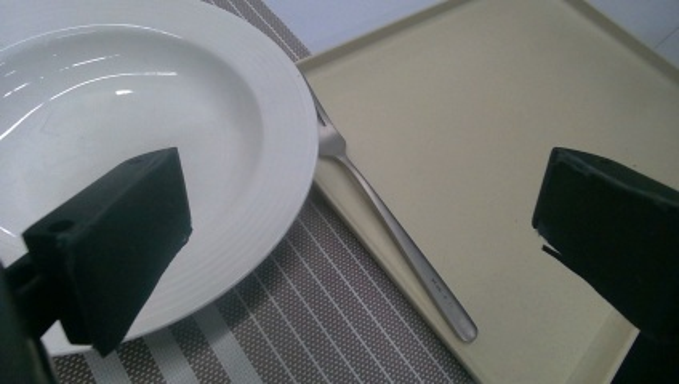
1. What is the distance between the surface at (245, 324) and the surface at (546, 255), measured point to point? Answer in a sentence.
The distance separating the surface at (245, 324) and the surface at (546, 255) is roughly 7.6 inches.
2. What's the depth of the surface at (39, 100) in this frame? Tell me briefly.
The depth of the surface at (39, 100) is 7.8 inches.
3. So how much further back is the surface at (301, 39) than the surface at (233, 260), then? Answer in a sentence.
Compared with the surface at (233, 260), the surface at (301, 39) is farther from the lens by 4.8 inches.
